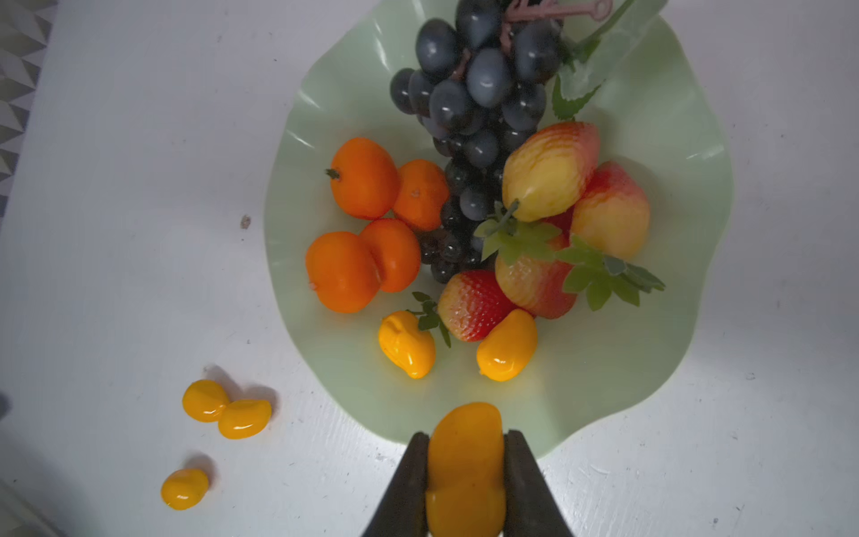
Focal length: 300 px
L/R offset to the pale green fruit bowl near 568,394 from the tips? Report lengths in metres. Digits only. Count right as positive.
0.051
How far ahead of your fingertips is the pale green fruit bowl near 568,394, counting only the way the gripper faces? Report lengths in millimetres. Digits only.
34
